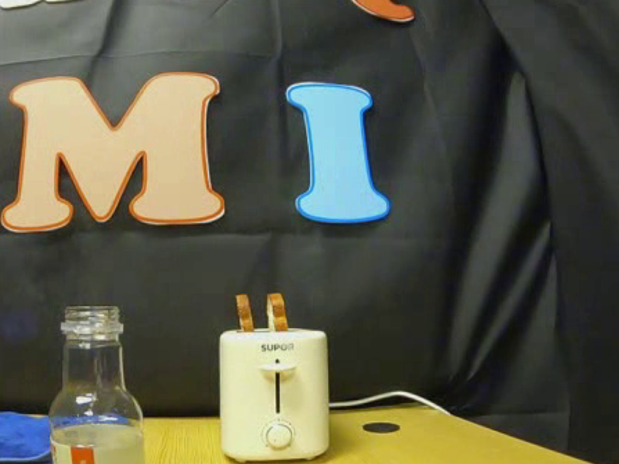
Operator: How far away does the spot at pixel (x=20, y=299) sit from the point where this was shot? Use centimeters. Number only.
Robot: 61.2
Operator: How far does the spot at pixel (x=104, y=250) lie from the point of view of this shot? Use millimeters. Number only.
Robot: 659
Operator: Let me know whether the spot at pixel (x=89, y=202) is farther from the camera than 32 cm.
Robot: yep
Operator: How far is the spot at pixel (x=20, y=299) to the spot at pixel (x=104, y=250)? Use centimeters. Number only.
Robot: 18.0
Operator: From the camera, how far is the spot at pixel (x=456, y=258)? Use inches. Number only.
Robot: 31.3
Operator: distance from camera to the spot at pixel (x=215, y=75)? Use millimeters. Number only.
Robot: 776
